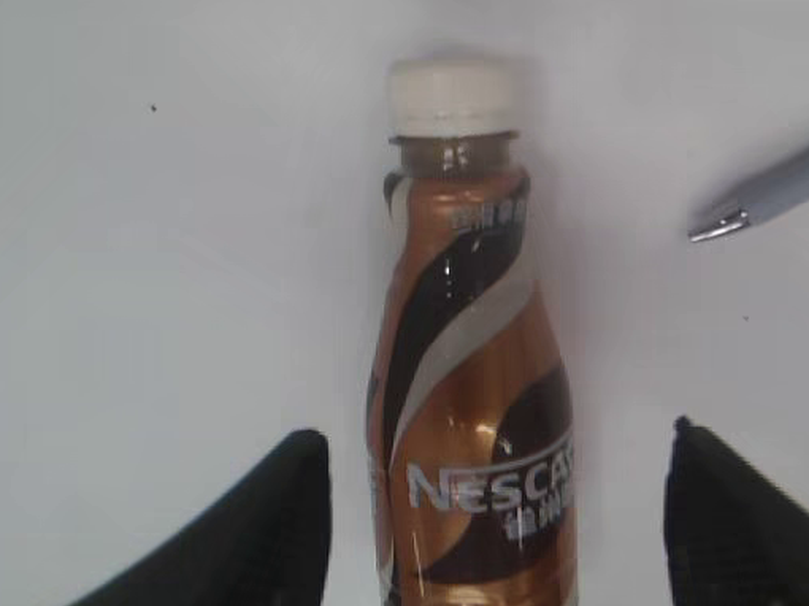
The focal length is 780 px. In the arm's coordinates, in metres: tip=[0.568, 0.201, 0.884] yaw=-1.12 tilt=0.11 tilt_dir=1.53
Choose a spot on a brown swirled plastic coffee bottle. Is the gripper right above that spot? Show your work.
Brown swirled plastic coffee bottle: at (468, 395)
Going straight down, the gripper lands at: (526, 305)
Offset right in the picture ~ -0.013 m
Offset up in the picture ~ -0.020 m
Picture right, in the arm's axes = (cos(yaw), sin(yaw)) = (cos(-1.12), sin(-1.12)) = (0.436, -0.900)
Picture up, in the arm's axes = (-sin(yaw), cos(yaw)) = (0.900, 0.436)
Move = offset right * picture right + offset up * picture up = -0.013 * (0.436, -0.900) + (-0.020) * (0.900, 0.436) = (-0.024, 0.003) m
New position = tip + move = (0.568, 0.201) + (-0.024, 0.003) = (0.544, 0.204) m
Distance to move = sqrt((-0.024)**2 + 0.003**2) = 0.024 m
Lined up (within 0.02 m)? 0.024 >= 0.02, so no
